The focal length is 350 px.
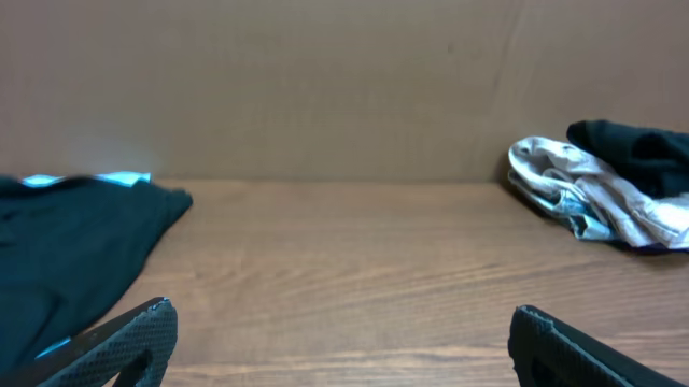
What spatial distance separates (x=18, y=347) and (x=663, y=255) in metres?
0.76

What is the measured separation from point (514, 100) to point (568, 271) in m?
0.32

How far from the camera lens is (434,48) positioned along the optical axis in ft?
1.81

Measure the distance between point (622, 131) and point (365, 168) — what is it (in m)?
0.40

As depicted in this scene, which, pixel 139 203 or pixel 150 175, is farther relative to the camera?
pixel 150 175

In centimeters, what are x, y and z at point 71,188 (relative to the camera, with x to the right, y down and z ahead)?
(-39.5, -0.9, 49.8)

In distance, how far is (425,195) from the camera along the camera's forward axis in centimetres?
62.7

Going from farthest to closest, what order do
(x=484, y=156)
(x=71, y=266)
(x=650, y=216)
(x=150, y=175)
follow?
1. (x=484, y=156)
2. (x=150, y=175)
3. (x=650, y=216)
4. (x=71, y=266)

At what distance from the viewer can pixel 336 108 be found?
0.58 meters

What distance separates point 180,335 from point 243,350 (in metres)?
0.06

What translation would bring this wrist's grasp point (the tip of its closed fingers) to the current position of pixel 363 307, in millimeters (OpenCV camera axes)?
(19, 85, 271)

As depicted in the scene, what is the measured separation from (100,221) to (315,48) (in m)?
0.38

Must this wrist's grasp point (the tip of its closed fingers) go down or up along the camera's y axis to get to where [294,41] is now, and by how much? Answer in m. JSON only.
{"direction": "up", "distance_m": 0.262}

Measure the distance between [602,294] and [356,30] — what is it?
18.92 inches

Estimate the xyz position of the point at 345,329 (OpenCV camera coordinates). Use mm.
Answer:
(-1, 131, 338)

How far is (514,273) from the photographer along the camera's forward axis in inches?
17.32

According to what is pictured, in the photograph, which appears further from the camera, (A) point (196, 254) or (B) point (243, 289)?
(A) point (196, 254)

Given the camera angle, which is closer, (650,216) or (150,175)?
(650,216)

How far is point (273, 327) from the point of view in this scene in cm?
33.3

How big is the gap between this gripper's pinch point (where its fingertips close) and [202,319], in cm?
28.7

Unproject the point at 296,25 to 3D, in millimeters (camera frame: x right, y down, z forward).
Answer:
(-72, -247, 508)

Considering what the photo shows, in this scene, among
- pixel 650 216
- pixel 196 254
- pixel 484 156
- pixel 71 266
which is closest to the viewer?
pixel 71 266

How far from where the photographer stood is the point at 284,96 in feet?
1.83

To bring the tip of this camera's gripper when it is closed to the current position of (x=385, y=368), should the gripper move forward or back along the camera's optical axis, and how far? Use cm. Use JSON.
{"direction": "forward", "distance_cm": 20.8}

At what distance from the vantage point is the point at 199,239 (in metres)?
0.45

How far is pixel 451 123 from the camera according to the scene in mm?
626

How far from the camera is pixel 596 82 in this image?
0.63 m
